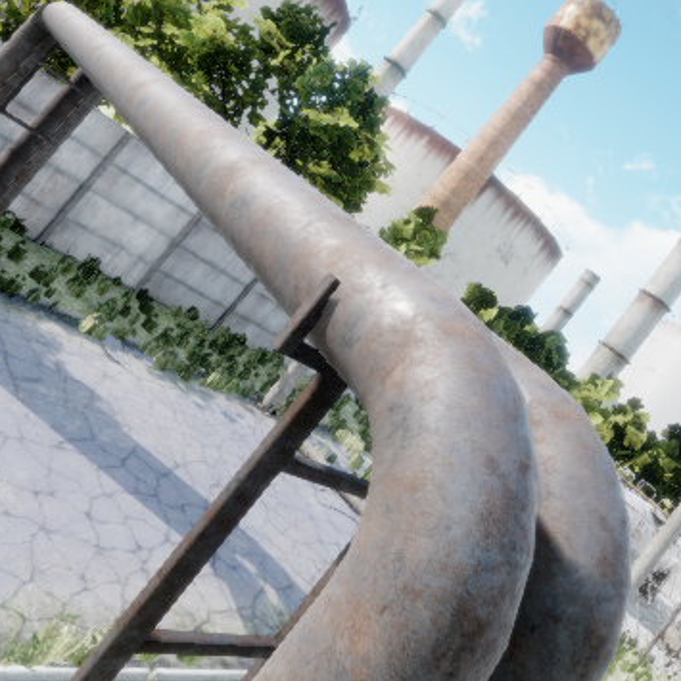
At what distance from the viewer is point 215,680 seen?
8.52 m

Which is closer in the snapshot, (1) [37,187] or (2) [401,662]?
(2) [401,662]

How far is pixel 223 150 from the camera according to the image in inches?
154

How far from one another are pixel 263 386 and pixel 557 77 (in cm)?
5991

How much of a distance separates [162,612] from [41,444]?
801cm

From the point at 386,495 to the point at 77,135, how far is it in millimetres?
16743

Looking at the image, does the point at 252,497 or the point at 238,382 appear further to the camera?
the point at 238,382

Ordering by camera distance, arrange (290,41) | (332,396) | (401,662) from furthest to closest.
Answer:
(290,41) > (332,396) > (401,662)

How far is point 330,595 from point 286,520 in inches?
459

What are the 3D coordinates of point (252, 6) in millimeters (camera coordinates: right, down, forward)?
(-10941, -41441, 73617)

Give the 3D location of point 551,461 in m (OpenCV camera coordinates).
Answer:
(0.97, 0.54, 2.80)

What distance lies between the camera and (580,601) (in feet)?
8.42

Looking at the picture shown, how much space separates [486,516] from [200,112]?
379 centimetres

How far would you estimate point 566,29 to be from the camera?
2381 inches

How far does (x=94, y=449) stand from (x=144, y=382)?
138 inches

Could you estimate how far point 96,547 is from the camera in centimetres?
919

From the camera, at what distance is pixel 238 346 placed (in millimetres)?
20851

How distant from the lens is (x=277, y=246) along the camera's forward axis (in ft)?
9.93

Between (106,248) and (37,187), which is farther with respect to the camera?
(106,248)

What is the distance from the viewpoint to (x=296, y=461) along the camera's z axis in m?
3.03

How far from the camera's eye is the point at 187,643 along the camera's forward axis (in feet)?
10.9

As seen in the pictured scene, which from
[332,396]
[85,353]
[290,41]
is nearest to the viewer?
[332,396]

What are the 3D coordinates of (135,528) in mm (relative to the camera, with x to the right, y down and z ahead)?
(-2892, 2644, 10047)
